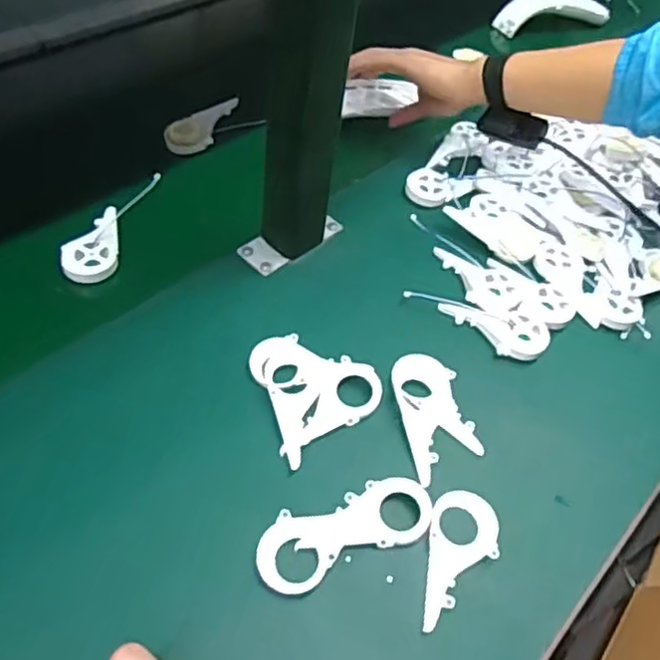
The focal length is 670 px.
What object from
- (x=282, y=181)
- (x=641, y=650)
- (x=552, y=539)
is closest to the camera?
(x=552, y=539)

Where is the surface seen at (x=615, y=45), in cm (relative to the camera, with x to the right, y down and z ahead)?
(25.9, -25.7, 58.1)

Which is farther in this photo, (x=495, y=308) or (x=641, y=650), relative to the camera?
(x=641, y=650)

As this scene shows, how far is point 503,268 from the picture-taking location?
2.034 feet

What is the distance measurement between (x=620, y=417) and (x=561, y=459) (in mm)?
74

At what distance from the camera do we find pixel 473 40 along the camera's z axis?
3.258 ft

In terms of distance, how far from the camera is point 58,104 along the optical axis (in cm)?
140.3

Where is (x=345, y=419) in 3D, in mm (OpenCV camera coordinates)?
(13, 67, 507)

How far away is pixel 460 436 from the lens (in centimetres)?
50.8

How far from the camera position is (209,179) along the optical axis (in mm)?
659

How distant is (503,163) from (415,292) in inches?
8.33

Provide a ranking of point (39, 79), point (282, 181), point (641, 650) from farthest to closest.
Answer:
point (39, 79) → point (641, 650) → point (282, 181)

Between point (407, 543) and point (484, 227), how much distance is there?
1.087 feet

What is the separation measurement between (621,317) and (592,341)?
39 mm

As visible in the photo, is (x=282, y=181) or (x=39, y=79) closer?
(x=282, y=181)

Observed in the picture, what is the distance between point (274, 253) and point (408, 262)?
0.126 m

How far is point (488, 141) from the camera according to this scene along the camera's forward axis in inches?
29.23

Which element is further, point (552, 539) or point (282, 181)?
point (282, 181)

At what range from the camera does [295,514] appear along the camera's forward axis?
1.486 feet

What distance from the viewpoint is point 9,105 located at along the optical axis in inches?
50.90

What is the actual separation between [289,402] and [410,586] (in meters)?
0.154

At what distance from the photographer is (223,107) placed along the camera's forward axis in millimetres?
722

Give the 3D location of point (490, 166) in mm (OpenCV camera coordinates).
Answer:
(177, -179, 716)
